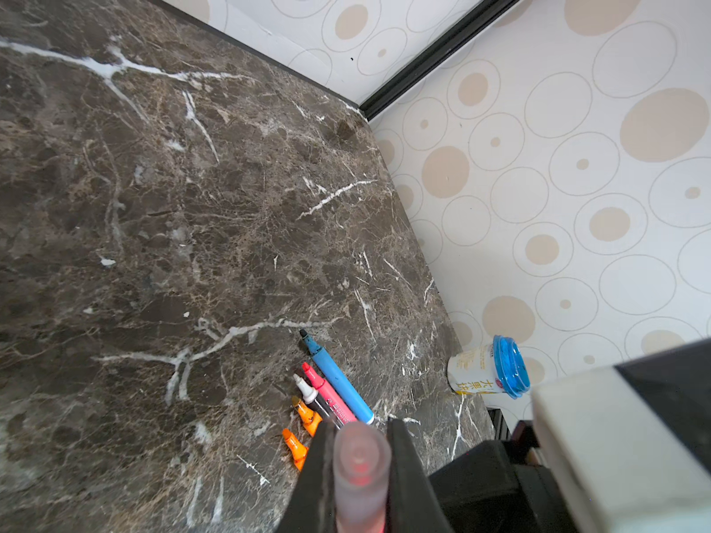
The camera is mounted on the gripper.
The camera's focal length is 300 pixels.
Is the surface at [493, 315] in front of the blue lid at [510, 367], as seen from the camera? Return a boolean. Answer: false
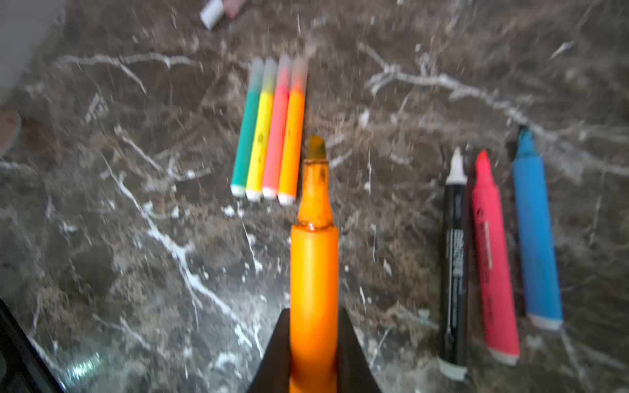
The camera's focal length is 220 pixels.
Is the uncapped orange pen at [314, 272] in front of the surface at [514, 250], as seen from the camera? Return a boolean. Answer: true
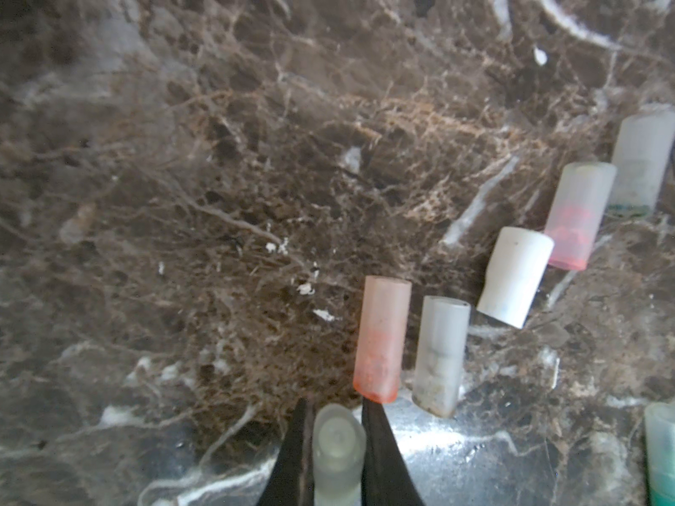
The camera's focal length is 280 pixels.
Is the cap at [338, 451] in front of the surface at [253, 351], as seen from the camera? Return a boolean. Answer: true
